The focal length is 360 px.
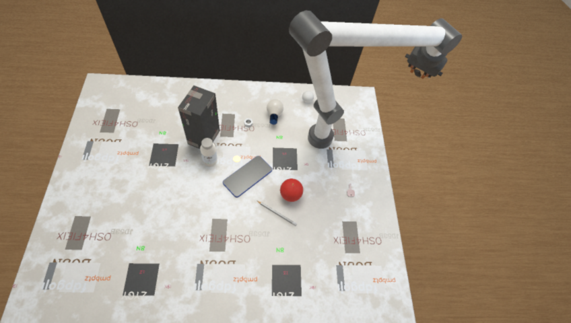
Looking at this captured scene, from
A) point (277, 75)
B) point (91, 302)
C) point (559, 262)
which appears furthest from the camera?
point (559, 262)

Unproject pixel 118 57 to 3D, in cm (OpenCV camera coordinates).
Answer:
(-99.8, -62.1, 217.7)

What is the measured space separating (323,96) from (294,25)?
0.798ft

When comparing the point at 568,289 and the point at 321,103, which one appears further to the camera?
the point at 568,289

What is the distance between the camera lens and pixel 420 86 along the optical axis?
2266 millimetres

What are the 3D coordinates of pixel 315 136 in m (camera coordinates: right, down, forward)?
(0.093, -0.078, 1.128)

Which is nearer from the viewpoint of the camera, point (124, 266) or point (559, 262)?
point (124, 266)

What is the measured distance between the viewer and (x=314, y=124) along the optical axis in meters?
1.152

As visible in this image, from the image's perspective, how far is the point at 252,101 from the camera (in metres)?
1.220

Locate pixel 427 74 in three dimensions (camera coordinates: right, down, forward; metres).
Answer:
(0.446, -0.273, 1.144)

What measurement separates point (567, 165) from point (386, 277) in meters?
1.737

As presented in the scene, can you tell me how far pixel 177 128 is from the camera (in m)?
1.142

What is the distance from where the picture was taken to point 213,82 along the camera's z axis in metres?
1.248

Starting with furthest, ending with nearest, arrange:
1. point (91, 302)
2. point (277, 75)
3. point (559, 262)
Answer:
point (559, 262), point (277, 75), point (91, 302)

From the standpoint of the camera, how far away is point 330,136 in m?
1.133

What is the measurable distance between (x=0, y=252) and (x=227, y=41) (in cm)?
132.5

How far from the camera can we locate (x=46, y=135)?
1871 millimetres

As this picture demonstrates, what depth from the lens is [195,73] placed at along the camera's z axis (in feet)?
5.266

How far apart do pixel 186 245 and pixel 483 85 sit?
2.156 meters

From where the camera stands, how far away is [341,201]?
1062 millimetres

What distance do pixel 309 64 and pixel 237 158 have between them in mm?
414

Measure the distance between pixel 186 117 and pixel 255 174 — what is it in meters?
0.255

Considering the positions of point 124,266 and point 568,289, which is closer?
point 124,266
